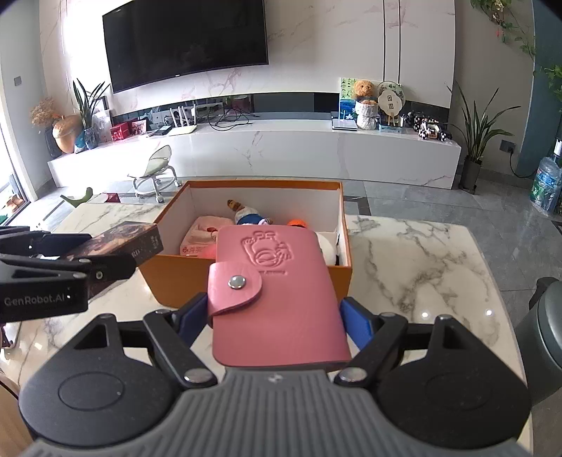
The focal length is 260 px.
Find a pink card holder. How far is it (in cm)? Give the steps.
Pixel: (278, 292)
Edges: (208, 297), (336, 297)
Size in the image = 336 - 208 = 128 px
Actual size ≈ 6.2 cm
Depth = focal length · actual size / size in the image = 260 · 6.2 / 128 = 12.6 cm
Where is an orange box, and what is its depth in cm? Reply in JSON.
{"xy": [175, 282], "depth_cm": 34.5}
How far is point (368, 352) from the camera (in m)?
0.07
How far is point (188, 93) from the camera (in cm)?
157.1
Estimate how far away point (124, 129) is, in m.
1.71
